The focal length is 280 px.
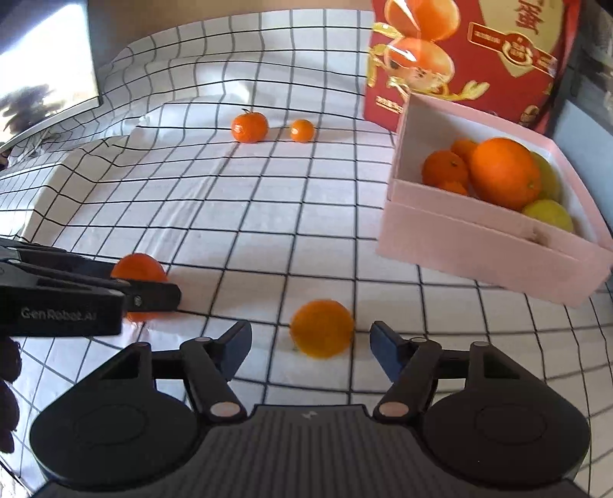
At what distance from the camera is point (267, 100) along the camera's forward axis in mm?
337

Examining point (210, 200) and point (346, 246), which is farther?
point (210, 200)

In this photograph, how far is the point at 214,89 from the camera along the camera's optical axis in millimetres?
334

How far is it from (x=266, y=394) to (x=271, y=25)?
44.6cm

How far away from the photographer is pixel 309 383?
150 millimetres

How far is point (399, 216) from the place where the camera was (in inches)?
6.85

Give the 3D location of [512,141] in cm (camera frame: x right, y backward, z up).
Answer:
(17.7, -18.8, 10.1)

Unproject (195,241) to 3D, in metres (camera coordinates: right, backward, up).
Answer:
(-0.095, -0.222, 0.013)

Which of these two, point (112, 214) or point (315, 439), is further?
point (112, 214)

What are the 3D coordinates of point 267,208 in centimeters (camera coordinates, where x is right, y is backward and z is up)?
(-3.6, -24.5, 4.2)

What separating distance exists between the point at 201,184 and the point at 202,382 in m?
0.249

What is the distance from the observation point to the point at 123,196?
0.898 ft

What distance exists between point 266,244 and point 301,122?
0.172 m

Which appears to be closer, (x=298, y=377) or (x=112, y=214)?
(x=298, y=377)

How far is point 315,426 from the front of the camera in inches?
2.04

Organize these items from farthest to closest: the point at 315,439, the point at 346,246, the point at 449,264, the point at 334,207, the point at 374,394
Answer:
the point at 334,207, the point at 346,246, the point at 449,264, the point at 374,394, the point at 315,439

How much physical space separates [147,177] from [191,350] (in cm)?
29.1

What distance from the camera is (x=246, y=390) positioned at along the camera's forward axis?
5.78 inches

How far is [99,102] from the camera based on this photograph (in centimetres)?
27.3

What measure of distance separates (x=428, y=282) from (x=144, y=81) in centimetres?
48.6

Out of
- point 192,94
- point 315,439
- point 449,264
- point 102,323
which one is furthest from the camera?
point 192,94

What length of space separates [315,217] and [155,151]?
0.269 m

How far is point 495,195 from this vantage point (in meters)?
0.194
